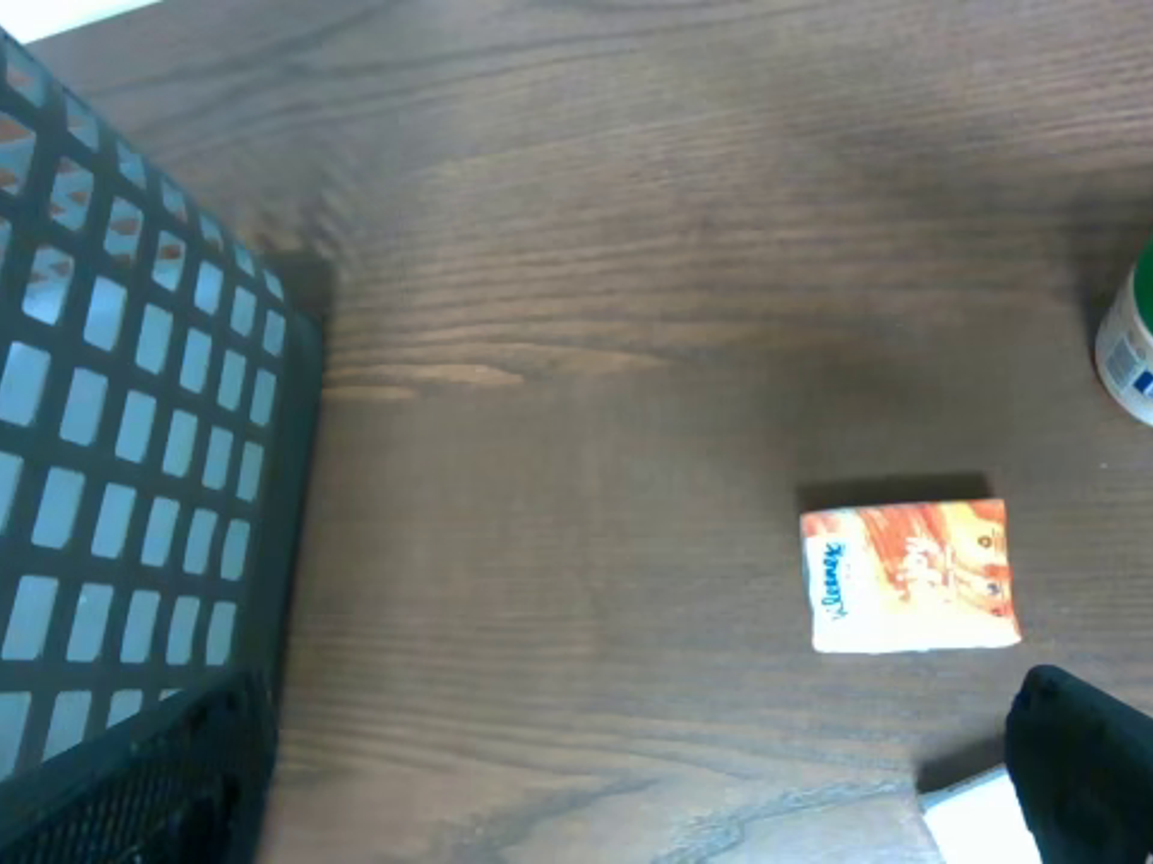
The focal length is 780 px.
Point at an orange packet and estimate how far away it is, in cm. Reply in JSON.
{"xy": [909, 579], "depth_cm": 27.9}
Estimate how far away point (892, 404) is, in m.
0.33
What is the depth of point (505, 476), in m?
0.37
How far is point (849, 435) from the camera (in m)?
0.33
